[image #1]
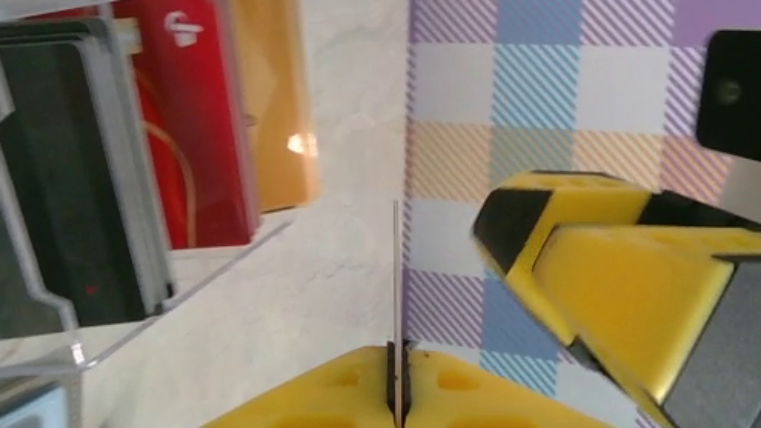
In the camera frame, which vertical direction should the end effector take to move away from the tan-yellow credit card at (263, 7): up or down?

Down.

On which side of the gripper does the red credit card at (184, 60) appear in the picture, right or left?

Left.

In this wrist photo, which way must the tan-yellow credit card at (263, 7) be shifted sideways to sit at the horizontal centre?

Right.

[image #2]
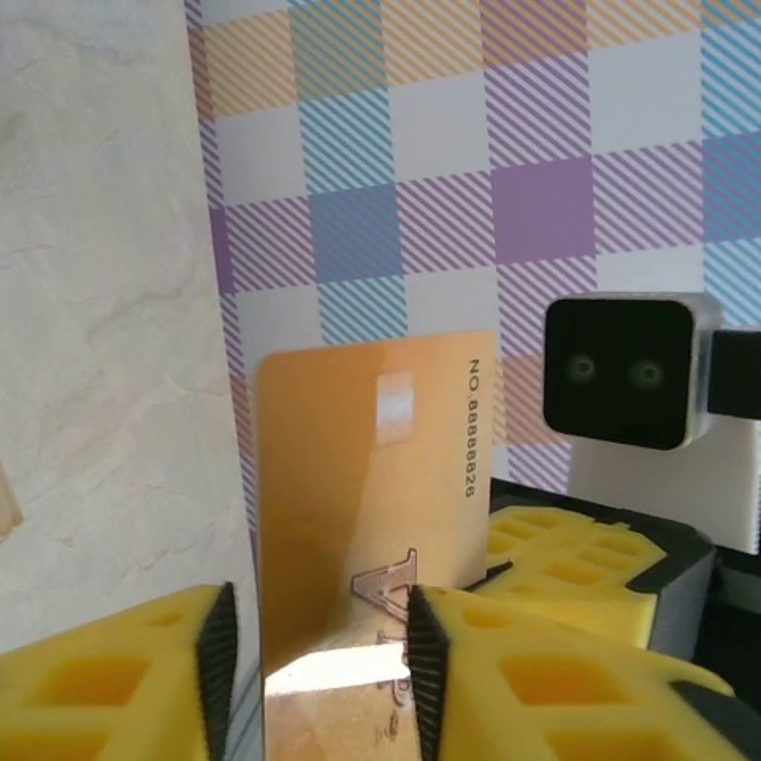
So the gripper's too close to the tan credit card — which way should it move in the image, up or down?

Down.

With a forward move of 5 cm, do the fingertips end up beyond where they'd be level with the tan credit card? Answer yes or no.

Yes.

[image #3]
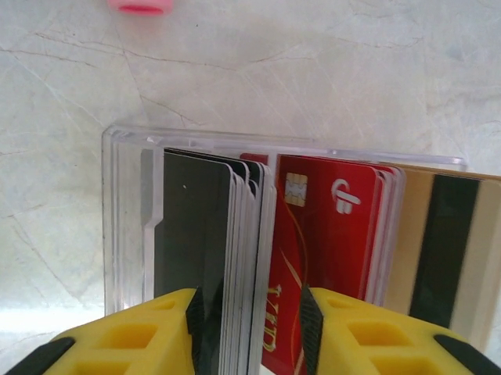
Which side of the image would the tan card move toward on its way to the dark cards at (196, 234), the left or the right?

Left.

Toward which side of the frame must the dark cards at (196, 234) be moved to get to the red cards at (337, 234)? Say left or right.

Right.

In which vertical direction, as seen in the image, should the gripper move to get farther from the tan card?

Down.

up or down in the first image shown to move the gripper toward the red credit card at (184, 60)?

Up.

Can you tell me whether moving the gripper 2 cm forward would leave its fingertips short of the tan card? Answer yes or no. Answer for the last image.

No.

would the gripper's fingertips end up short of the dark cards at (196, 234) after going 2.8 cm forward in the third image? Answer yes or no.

No.

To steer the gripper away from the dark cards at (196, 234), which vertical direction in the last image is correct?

Down.

